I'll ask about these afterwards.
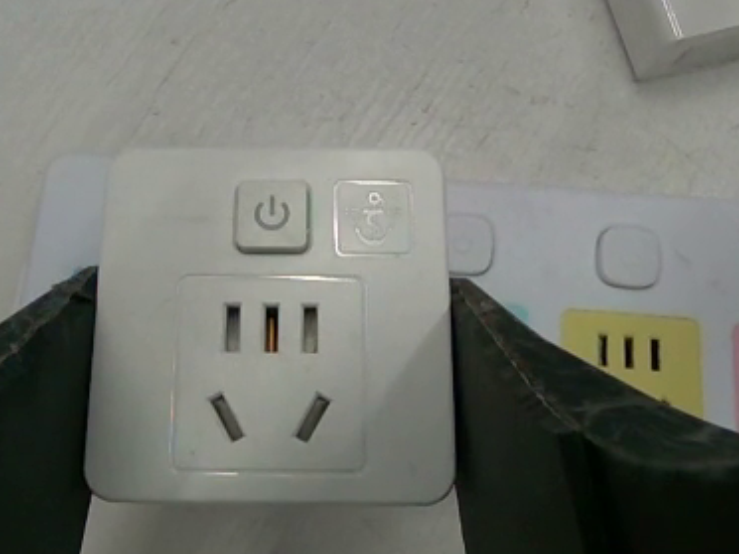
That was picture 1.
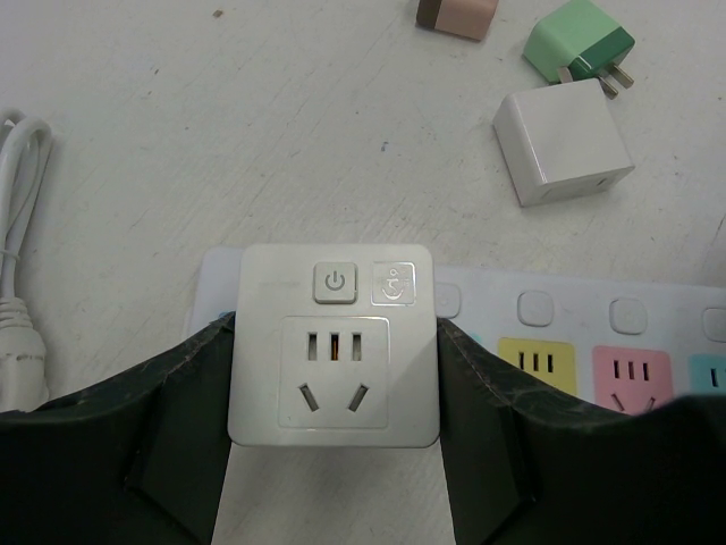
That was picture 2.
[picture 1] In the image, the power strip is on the right.
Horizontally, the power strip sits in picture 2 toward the right.
